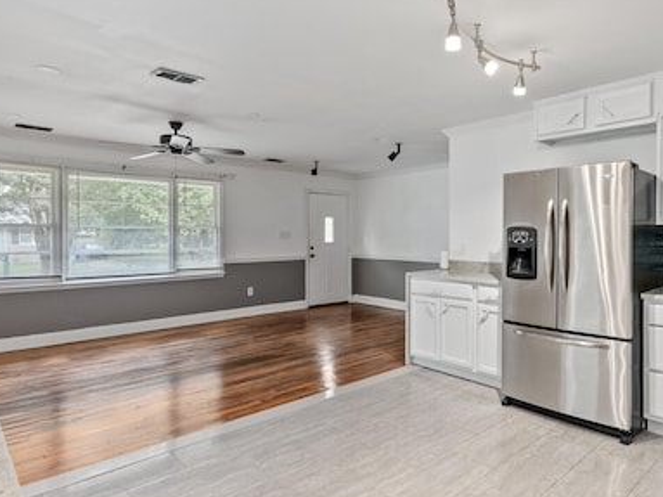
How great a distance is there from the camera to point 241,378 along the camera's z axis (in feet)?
14.1

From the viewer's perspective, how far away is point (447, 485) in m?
2.40

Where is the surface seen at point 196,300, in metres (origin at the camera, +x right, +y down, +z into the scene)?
(-1.83, 0.73, 6.88)

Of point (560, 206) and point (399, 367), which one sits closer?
point (560, 206)

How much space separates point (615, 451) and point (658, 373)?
565 millimetres

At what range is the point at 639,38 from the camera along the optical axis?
248cm

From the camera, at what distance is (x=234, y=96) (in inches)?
155

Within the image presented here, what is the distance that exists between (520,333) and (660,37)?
208 cm

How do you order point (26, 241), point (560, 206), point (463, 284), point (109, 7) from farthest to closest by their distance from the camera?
1. point (26, 241)
2. point (463, 284)
3. point (560, 206)
4. point (109, 7)

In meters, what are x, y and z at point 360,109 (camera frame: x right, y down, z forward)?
(0.29, -1.24, 4.21)

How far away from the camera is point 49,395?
4.07 meters

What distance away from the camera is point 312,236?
26.7 feet

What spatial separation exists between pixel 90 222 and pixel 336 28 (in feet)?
15.0

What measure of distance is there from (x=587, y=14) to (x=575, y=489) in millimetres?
2438

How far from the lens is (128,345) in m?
5.68

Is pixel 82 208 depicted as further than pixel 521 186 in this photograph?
Yes

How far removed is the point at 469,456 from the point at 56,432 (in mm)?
2674

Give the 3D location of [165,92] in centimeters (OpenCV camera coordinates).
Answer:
(-127, -122, 390)

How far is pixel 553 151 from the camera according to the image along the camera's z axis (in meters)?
3.82

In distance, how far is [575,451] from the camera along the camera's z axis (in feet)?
8.80

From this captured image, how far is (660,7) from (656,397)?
2.26 meters

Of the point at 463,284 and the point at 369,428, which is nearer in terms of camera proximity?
the point at 369,428

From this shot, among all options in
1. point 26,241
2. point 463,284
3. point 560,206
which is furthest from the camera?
point 26,241
